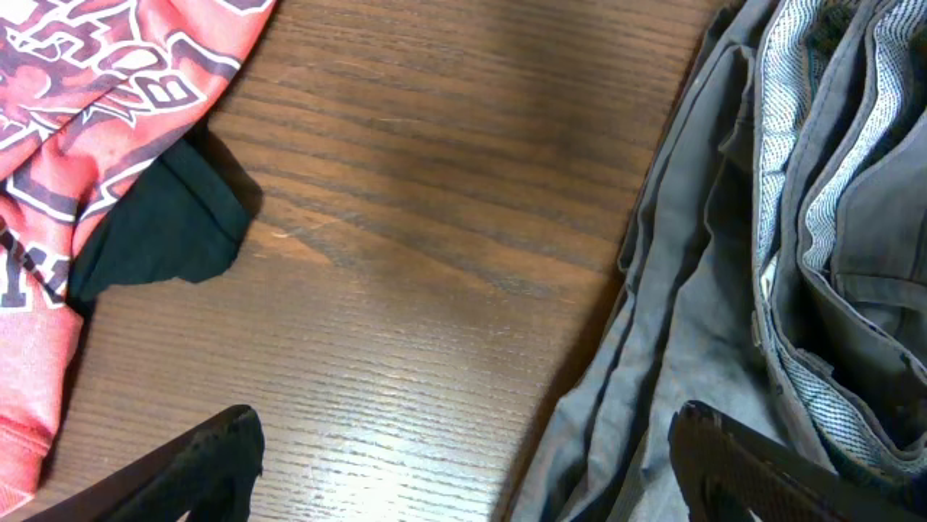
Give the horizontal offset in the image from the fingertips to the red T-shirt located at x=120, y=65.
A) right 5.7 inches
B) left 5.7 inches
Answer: B)
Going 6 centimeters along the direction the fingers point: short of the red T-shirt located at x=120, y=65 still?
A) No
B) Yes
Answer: B)
